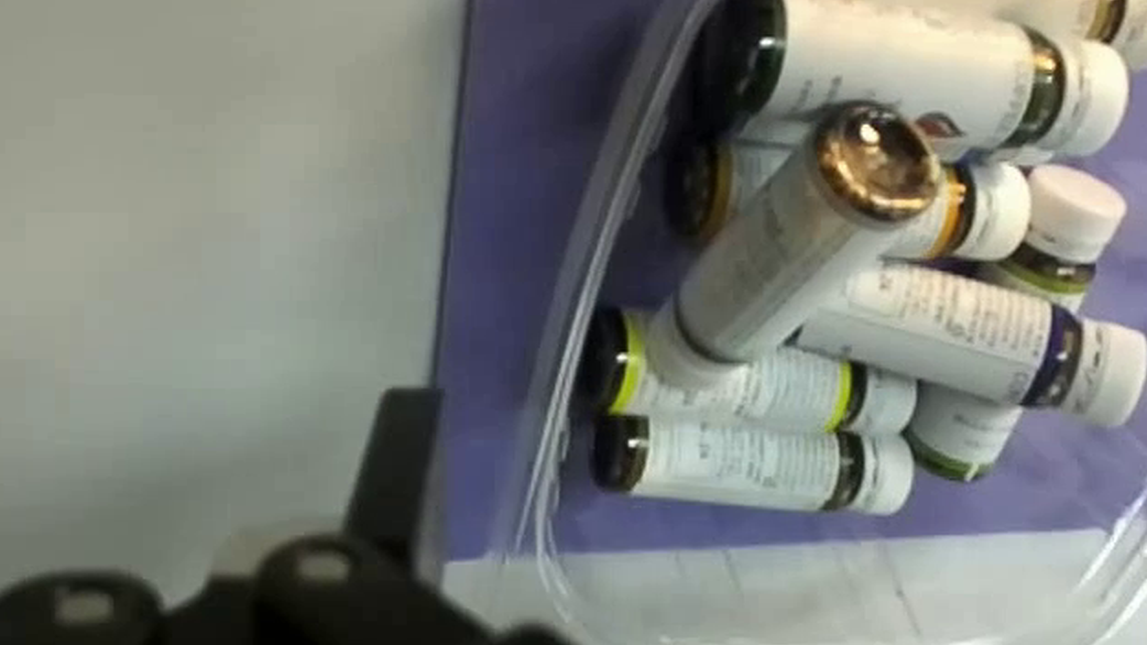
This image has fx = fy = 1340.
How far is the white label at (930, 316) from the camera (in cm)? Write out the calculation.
True size ≈ 2.3 cm
Edge pixels: (914, 376), (942, 272)
Size in pixels = sqrt((942 - 914)^2 + (376 - 272)^2) = 108 px
Distance = focal length * true size / size in pixels = 1340 * 2.3 / 108 = 28.5 cm
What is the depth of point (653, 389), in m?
0.288
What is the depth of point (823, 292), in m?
0.248
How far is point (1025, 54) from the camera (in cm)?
24.6
